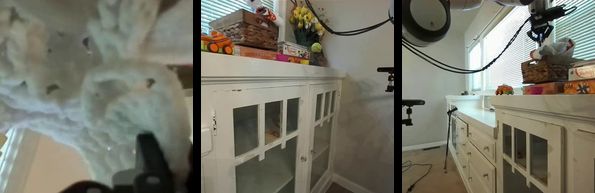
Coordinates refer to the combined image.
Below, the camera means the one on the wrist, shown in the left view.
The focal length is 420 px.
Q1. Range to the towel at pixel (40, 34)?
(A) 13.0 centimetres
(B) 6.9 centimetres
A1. (A) 13.0 centimetres

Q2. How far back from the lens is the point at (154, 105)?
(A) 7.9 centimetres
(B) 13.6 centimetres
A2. (B) 13.6 centimetres

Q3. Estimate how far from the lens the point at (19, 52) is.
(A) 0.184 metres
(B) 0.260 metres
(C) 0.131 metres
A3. (C) 0.131 metres

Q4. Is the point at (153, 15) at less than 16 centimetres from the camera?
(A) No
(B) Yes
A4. (B) Yes

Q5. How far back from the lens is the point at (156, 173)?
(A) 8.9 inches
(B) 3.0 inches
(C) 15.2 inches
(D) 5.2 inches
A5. (D) 5.2 inches

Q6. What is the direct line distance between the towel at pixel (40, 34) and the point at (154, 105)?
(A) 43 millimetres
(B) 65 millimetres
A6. (A) 43 millimetres

